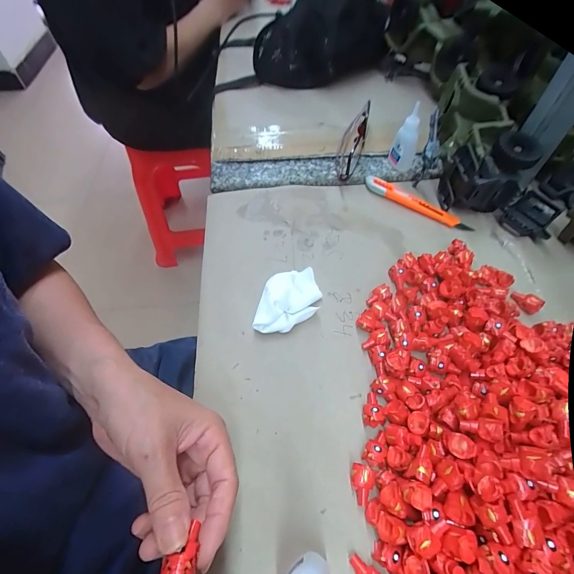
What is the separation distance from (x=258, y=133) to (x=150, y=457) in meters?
0.413

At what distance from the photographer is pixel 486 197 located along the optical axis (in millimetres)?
361

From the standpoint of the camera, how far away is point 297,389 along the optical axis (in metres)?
0.282

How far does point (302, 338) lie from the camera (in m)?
0.308

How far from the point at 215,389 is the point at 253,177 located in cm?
27.1

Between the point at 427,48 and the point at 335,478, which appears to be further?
the point at 427,48

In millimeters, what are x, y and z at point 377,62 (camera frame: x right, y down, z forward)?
(156, -389, 574)

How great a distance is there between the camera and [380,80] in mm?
558

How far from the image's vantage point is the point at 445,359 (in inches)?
11.02

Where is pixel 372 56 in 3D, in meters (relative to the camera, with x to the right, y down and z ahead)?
(0.144, -0.387, 0.556)

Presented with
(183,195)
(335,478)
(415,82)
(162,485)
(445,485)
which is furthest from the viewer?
(183,195)

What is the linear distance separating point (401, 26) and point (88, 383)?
63.8 cm

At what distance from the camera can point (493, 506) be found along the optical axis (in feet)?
0.635

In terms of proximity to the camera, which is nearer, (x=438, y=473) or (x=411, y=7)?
(x=438, y=473)

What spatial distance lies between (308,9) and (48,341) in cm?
50.7

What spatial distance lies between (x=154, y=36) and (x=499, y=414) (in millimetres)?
752

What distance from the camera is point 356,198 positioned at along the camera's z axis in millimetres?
415

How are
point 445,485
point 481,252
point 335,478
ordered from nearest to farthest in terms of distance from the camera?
point 445,485
point 335,478
point 481,252

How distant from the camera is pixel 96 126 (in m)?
2.056

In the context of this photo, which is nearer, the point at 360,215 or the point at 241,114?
the point at 360,215

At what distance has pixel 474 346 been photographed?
0.912 ft

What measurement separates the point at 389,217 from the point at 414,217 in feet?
0.100

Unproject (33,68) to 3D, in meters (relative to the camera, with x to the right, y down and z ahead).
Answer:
(-1.517, -1.304, 1.958)
